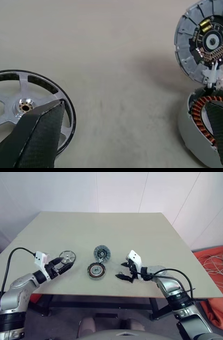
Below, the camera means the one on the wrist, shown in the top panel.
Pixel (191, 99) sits 7.8 in from the camera.
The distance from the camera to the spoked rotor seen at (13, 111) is 5.6 in.
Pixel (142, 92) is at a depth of 9.0 in.
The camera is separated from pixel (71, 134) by 6.2 in.
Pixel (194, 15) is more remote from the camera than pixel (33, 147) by 4.9 in.
